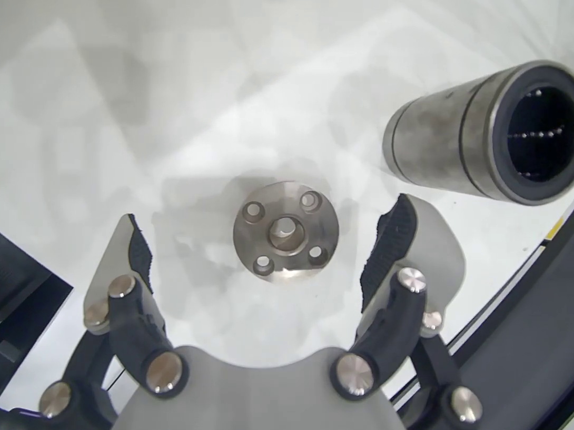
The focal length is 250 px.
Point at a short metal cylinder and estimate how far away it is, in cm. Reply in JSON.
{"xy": [474, 141], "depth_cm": 8.7}
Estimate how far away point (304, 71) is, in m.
0.142
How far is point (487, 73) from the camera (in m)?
0.145
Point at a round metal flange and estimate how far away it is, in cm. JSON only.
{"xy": [286, 227], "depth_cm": 12.0}
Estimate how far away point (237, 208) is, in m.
0.156
